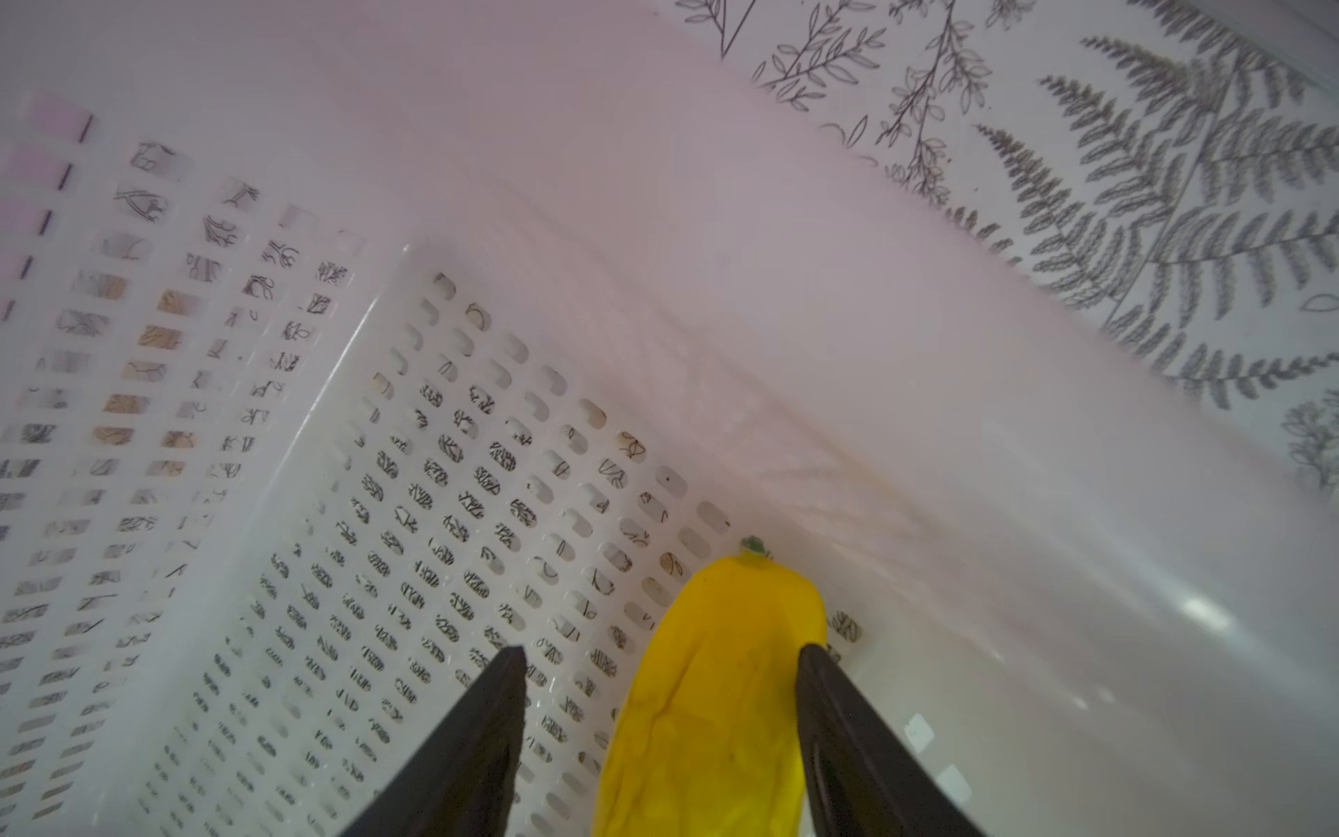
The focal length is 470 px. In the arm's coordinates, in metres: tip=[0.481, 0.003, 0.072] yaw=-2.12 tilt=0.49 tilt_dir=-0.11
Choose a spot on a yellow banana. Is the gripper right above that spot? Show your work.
Yellow banana: at (704, 771)
Where the gripper would land: (670, 640)
Error right in the picture ~ 0.009 m
Error up in the picture ~ -0.019 m
Picture right, in the arm's axes = (cos(yaw), sin(yaw)) = (cos(-2.12), sin(-2.12)) = (-0.522, -0.853)
Picture up, in the arm's axes = (-sin(yaw), cos(yaw)) = (0.853, -0.522)
Move = error right * picture right + error up * picture up = 0.009 * (-0.522, -0.853) + (-0.019) * (0.853, -0.522) = (-0.021, 0.002) m
Target = tip + move = (0.481, 0.003) + (-0.021, 0.002) = (0.460, 0.005) m
Length of the move = sqrt((-0.021)**2 + 0.002**2) = 0.021 m
Lined up (within 0.02 m)? 0.021 >= 0.02, so no
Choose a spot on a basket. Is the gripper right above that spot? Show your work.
Basket: at (429, 350)
Where the gripper would land: (670, 640)
Error right in the picture ~ -0.089 m
Error up in the picture ~ 0.067 m
Picture right, in the arm's axes = (cos(yaw), sin(yaw)) = (cos(-2.12), sin(-2.12)) = (-0.522, -0.853)
Picture up, in the arm's axes = (-sin(yaw), cos(yaw)) = (0.853, -0.522)
Move = error right * picture right + error up * picture up = -0.089 * (-0.522, -0.853) + 0.067 * (0.853, -0.522) = (0.104, 0.041) m
Target = tip + move = (0.481, 0.003) + (0.104, 0.041) = (0.585, 0.044) m
Length of the move = sqrt(0.104**2 + 0.041**2) = 0.112 m
Lined up (within 0.02 m)? 0.112 >= 0.02, so no
